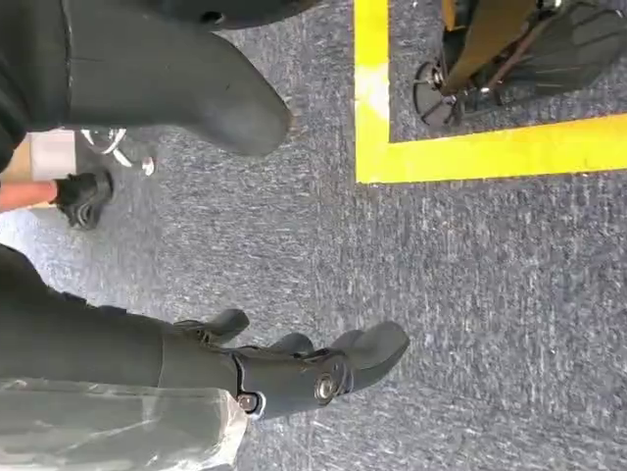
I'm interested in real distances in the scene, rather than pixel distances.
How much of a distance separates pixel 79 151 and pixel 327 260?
89.8 cm

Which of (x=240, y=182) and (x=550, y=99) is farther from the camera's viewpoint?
(x=240, y=182)

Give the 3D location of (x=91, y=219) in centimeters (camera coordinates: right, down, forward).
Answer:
(-63.8, -4.6, 118.2)

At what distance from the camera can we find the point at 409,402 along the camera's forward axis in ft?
2.142

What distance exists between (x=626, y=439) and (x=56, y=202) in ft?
4.416

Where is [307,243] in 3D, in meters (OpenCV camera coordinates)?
(-0.012, 0.015, 0.745)

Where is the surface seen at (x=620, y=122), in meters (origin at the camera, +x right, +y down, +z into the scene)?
(0.338, -0.125, 0.482)

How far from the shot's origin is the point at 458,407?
611 millimetres

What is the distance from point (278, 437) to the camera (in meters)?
0.818

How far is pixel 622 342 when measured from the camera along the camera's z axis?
0.495 metres

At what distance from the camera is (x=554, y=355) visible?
0.535 metres

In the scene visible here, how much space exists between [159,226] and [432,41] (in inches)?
28.21

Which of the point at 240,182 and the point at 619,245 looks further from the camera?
the point at 240,182

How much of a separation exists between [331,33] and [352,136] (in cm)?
17.3

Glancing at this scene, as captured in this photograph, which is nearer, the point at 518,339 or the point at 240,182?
the point at 518,339

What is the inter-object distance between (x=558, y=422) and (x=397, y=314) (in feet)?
0.789

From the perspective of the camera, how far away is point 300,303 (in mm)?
765

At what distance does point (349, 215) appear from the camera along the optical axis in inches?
27.23

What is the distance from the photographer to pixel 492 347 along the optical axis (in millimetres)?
578

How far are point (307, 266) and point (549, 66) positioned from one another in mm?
452

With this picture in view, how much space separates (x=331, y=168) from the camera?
70.6 centimetres
